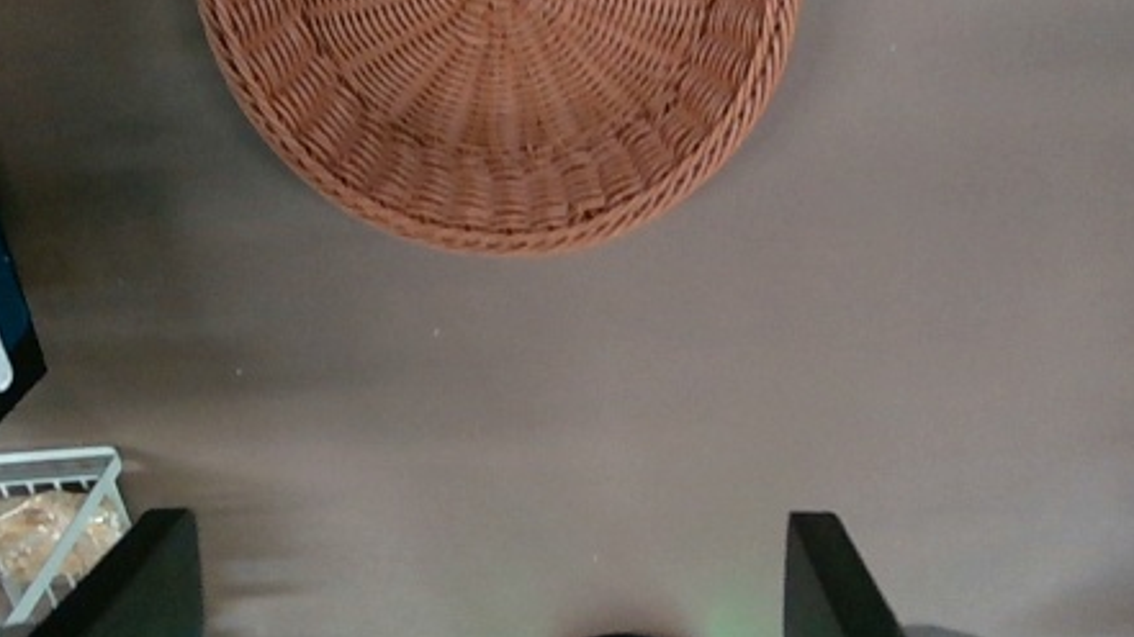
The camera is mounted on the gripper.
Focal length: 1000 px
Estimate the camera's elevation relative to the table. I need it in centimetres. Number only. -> 53.3
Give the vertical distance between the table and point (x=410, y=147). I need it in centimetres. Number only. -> 1.7
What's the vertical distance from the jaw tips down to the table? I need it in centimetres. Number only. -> 40.8
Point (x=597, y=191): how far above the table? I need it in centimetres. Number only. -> 4.0
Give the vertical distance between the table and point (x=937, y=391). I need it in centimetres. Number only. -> 0.0
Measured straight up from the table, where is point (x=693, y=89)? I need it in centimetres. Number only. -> 2.7
